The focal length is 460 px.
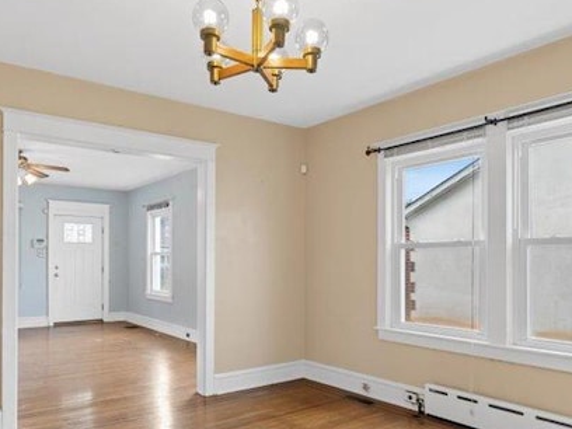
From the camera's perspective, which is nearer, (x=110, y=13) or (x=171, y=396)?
(x=110, y=13)

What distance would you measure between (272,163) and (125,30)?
7.44 feet

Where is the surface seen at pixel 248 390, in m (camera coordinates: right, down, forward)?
(-0.37, 1.76, 4.50)

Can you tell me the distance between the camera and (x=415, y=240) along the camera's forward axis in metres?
4.24

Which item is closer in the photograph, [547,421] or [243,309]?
[547,421]

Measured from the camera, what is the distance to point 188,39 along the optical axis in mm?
3197

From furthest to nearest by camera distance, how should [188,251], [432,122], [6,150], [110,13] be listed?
1. [188,251]
2. [432,122]
3. [6,150]
4. [110,13]

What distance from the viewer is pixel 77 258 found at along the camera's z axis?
28.8ft

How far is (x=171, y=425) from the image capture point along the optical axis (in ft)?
11.4

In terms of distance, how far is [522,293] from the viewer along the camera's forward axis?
341cm

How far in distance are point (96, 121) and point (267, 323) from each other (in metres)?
2.56

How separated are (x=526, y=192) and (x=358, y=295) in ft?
5.81

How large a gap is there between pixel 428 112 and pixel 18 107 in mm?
3278

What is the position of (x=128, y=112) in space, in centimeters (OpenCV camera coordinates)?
(-137, -87, 404)

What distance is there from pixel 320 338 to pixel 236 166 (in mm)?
2029

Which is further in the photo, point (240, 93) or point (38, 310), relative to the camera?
point (38, 310)

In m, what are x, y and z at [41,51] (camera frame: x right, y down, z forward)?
(-1.73, -1.15, 3.29)

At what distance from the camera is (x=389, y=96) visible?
4.35 m

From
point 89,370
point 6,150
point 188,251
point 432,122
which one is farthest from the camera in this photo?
point 188,251

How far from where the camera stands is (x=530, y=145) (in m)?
3.49

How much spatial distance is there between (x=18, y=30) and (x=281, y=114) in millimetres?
2474

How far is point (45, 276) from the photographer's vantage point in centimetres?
842

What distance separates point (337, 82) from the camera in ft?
13.1
